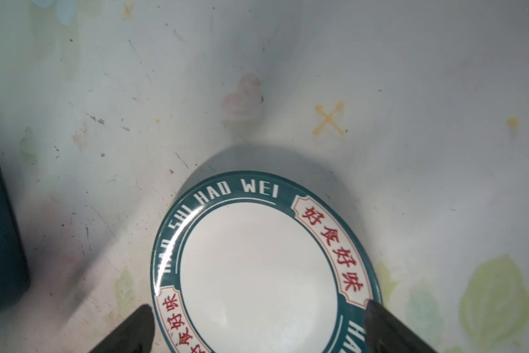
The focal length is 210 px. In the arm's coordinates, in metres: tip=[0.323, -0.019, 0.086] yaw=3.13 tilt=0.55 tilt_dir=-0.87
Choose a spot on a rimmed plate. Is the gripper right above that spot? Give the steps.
Rimmed plate: pixel (264, 282)
Spot straight below the gripper: (290, 254)
Offset right in the image ≈ -0.022 m
Offset up in the image ≈ -0.024 m
Image right, in the arm's axes = (cos(yaw), sin(yaw)) = (cos(3.13), sin(3.13)) = (-1.000, 0.012)
Image up, in the arm's axes = (-sin(yaw), cos(yaw)) = (-0.012, -1.000)
Move = offset right · image right + offset up · image up = -0.022 · (-1.000, 0.012) + (-0.024) · (-0.012, -1.000) = (0.022, 0.024) m
Goal = tip + move = (0.323, -0.019) + (0.022, 0.024) = (0.345, 0.005) m
Length of the move = √(0.022² + 0.024²) = 0.033 m
Lined up (within 0.02 m)? 0.033 ≥ 0.02, so no
